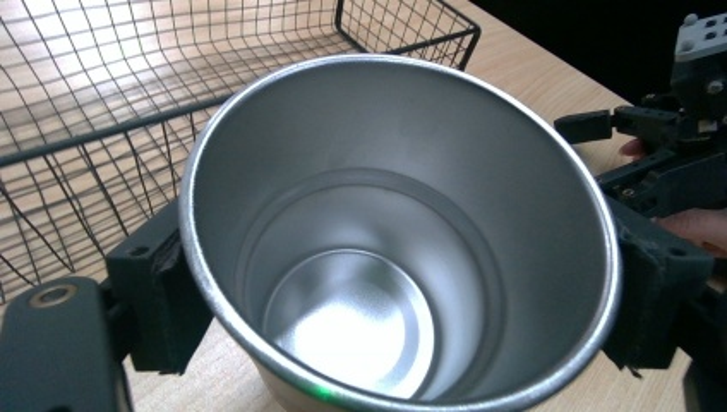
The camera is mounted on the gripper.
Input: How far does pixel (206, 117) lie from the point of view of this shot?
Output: 10.1 in, roughly.
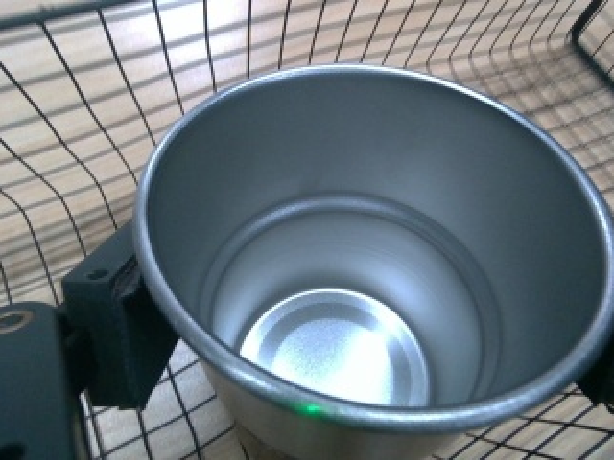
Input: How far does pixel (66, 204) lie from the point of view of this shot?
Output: 6.5 in, roughly.
